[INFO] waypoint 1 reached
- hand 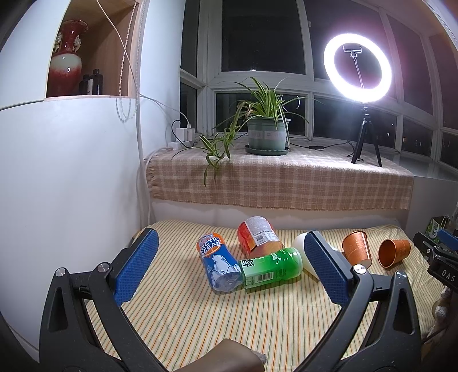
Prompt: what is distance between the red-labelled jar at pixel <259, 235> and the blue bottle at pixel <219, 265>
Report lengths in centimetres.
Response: Measured point to point, the red-labelled jar at pixel <259, 235> and the blue bottle at pixel <219, 265> are 10.7cm apart.

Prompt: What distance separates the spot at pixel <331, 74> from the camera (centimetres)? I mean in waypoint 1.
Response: By my estimate, the spot at pixel <331, 74> is 43.9cm from the camera.

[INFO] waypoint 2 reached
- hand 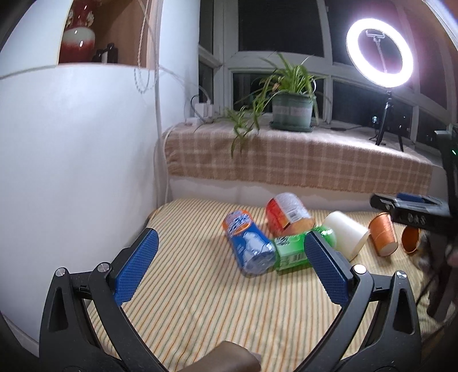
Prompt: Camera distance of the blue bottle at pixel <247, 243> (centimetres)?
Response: The blue bottle at pixel <247, 243> appears at a camera distance of 27.5cm.

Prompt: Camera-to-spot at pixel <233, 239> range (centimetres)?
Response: The distance from the camera to the spot at pixel <233, 239> is 30.7cm.

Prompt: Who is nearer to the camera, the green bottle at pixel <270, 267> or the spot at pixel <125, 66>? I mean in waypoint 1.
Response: Weighing the green bottle at pixel <270, 267> against the spot at pixel <125, 66> for camera distance, the nearer is the green bottle at pixel <270, 267>.

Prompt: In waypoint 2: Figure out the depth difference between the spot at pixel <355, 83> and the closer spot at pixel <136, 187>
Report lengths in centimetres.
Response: The depth of the spot at pixel <355, 83> exceeds that of the spot at pixel <136, 187> by 42.3cm.

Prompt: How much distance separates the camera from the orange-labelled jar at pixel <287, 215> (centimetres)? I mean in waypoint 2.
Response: Relative to the camera, the orange-labelled jar at pixel <287, 215> sits at a depth of 31.8cm.

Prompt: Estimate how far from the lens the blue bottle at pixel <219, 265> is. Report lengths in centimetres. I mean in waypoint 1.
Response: The z-distance from the camera to the blue bottle at pixel <219, 265> is 28.7cm.

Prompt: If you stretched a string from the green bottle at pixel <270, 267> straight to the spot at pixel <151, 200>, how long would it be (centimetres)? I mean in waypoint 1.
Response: The 3D distance between the green bottle at pixel <270, 267> and the spot at pixel <151, 200> comes to 43.7cm.

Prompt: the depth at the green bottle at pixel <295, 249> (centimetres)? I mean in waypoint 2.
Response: The green bottle at pixel <295, 249> is at a depth of 26.1cm.

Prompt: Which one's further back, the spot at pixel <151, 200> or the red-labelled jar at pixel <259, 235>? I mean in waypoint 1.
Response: Between the red-labelled jar at pixel <259, 235> and the spot at pixel <151, 200>, the one that lies farther from the camera is the spot at pixel <151, 200>.

